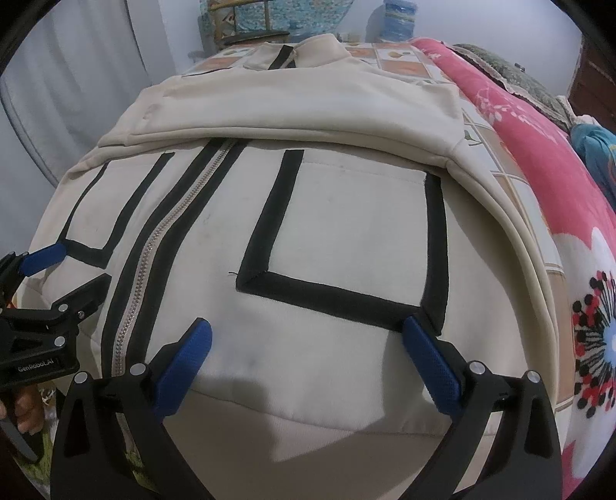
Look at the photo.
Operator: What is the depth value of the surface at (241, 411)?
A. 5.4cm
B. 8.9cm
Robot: B
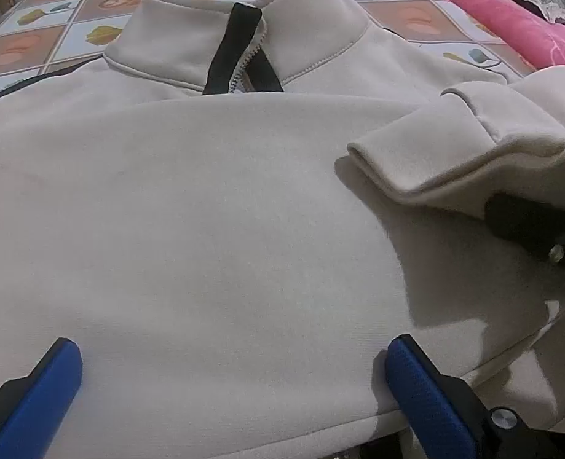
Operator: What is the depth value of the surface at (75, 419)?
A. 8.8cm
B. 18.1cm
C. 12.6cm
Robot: A
